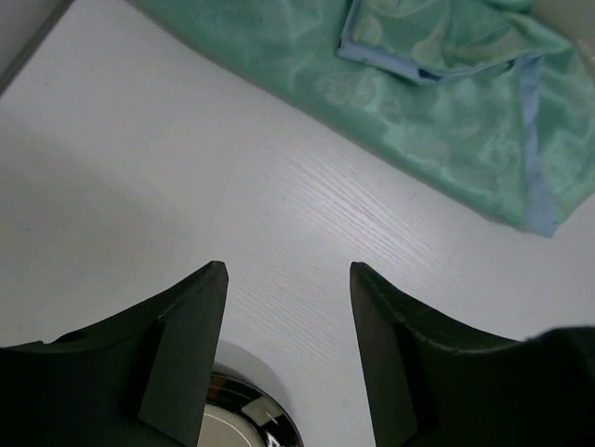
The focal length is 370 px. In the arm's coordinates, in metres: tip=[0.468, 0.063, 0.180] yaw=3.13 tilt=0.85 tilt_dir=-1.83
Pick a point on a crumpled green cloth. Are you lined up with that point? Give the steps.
Crumpled green cloth: pixel (437, 103)
Where the gripper would land if it went straight down: (241, 235)
Offset right in the picture ~ 0.163 m
Offset up in the picture ~ 0.110 m
Picture right, in the arm's axes = (cos(yaw), sin(yaw)) = (cos(3.13), sin(3.13)) = (-1.000, 0.012)
Picture up, in the arm's axes = (-sin(yaw), cos(yaw)) = (-0.012, -1.000)
Move = offset right * picture right + offset up * picture up = 0.163 * (-1.000, 0.012) + 0.110 * (-0.012, -1.000) = (-0.164, -0.108) m
New position = tip + move = (0.468, 0.063) + (-0.164, -0.108) = (0.304, -0.045) m
Distance to move = sqrt((-0.164)**2 + (-0.108)**2) = 0.196 m
Lined up (within 0.02 m)? 0.196 >= 0.02, so no
